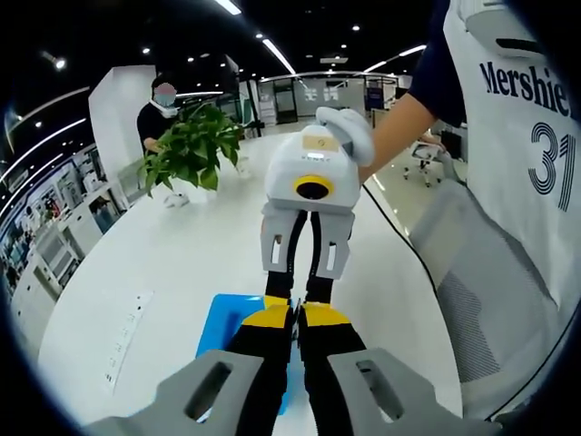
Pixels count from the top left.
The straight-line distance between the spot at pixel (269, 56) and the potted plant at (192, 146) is 210.1 inches.
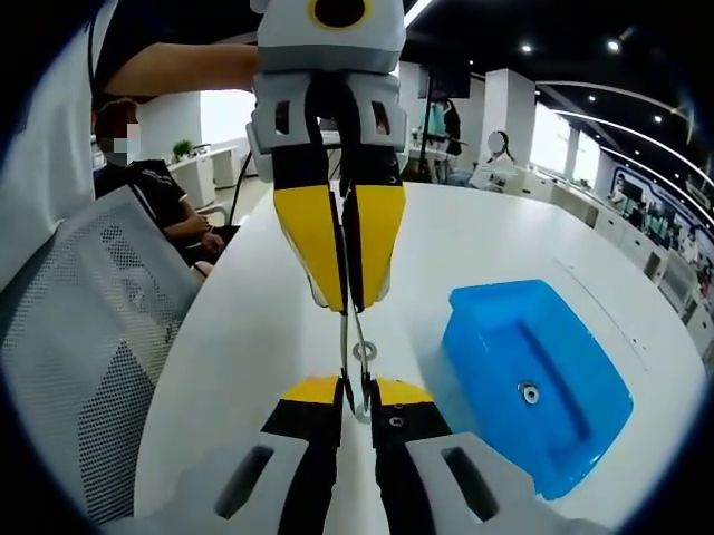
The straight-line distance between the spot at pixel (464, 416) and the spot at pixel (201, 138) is 196.9 inches.
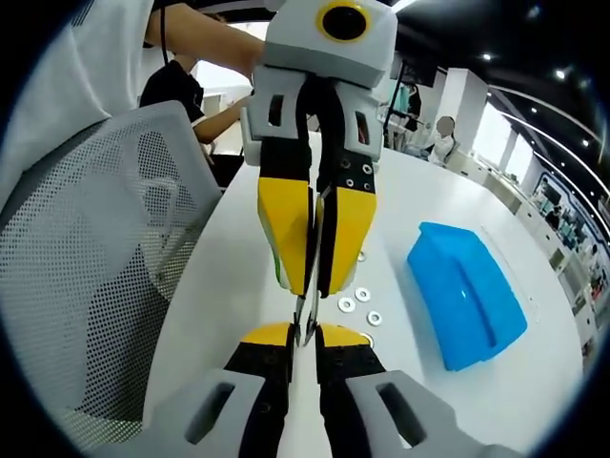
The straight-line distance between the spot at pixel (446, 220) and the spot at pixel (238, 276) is 15.4 inches.
